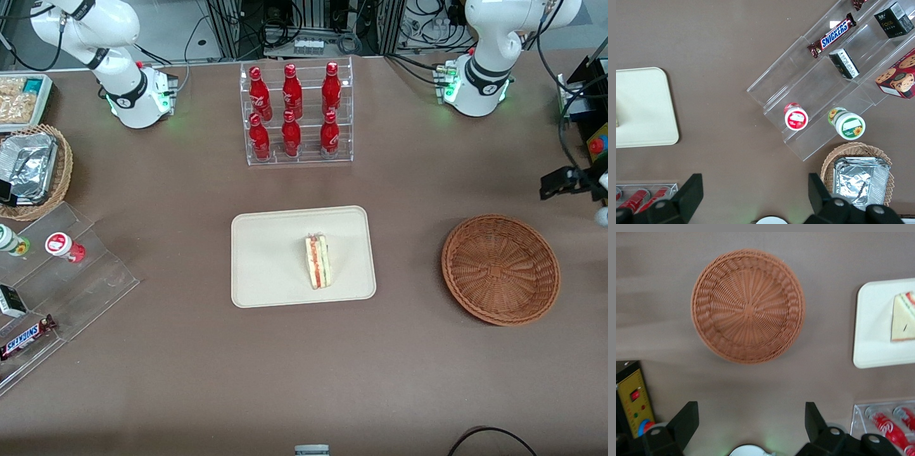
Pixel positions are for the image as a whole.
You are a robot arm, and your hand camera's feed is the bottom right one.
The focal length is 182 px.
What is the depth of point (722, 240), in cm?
45.8
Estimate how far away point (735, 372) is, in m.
0.580
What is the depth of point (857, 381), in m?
0.617
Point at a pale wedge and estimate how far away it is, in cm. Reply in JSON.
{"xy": [902, 318], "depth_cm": 51.7}
